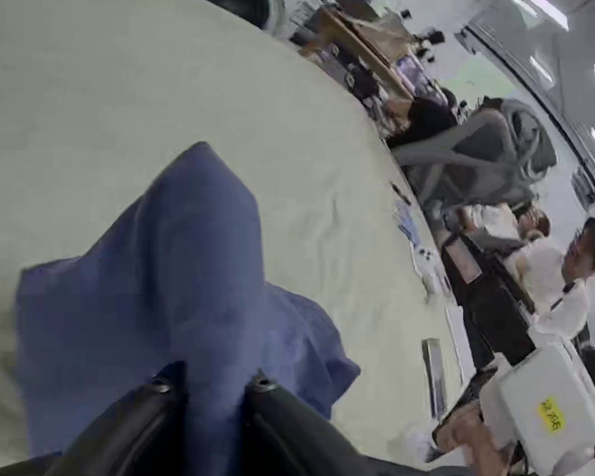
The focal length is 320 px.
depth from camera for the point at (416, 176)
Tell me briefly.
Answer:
From where the picture was taken, the point at (416, 176) is about 118.3 cm away.
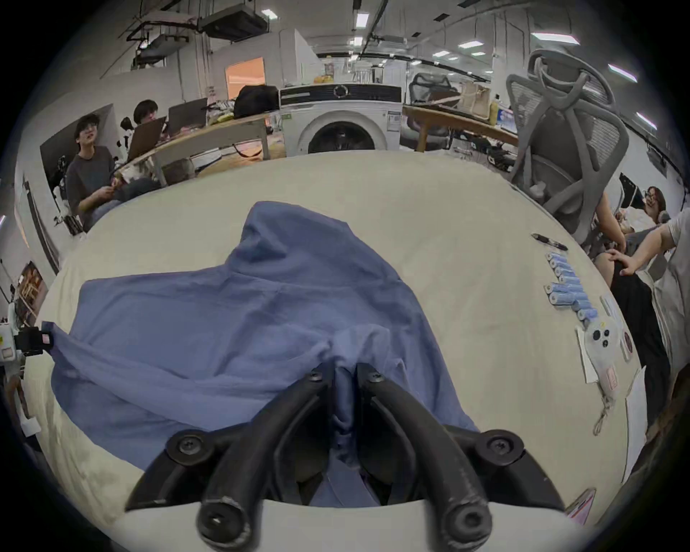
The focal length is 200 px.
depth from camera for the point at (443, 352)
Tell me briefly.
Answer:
From where the picture was taken, the point at (443, 352) is about 16.4 cm away.
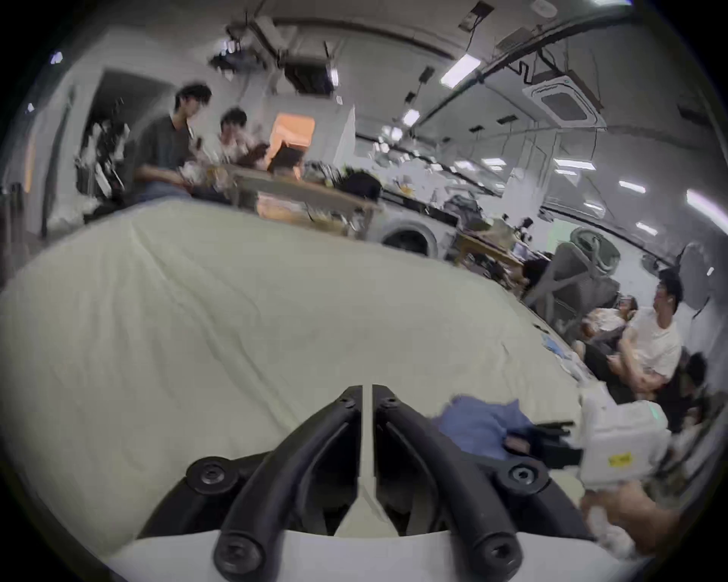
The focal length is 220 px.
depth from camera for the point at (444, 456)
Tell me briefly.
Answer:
From where the picture was taken, the point at (444, 456) is about 5.5 cm away.
